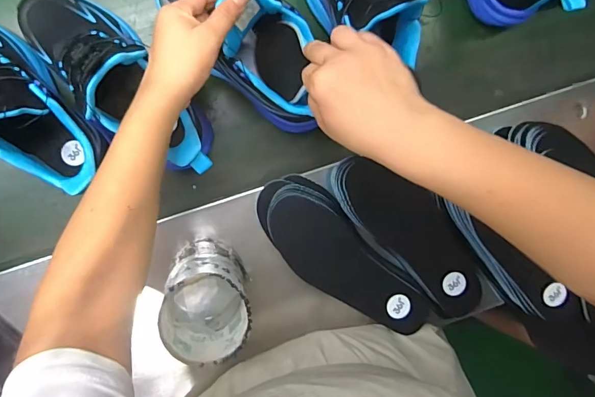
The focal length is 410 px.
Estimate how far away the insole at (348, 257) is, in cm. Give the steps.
Edge pixels: (265, 185), (410, 334)
Actual size: about 23.5 cm
Size in the image = sqrt((410 - 265)^2 + (334 - 185)^2) = 208 px
Distance from the camera = focal length * actual size / size in the image = 410 * 23.5 / 208 = 46.3 cm
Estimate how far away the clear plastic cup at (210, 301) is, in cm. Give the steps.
Edge pixels: (205, 237), (205, 364)
Actual size: about 12.7 cm
Size in the image = 364 - 237 = 127 px
Distance from the camera = focal length * actual size / size in the image = 410 * 12.7 / 127 = 41.0 cm
